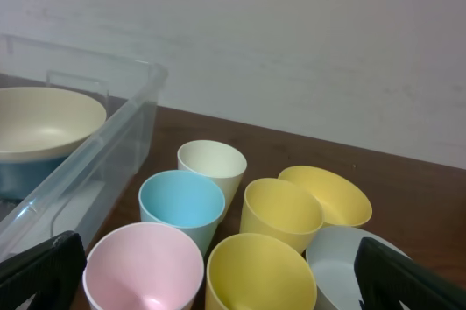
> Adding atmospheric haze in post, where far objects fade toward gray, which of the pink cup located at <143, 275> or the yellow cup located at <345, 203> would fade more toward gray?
the yellow cup
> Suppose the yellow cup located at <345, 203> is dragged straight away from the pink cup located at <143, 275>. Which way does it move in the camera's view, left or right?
right
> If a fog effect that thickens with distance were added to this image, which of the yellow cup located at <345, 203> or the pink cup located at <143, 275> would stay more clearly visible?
the pink cup
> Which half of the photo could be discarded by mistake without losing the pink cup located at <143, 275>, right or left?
right
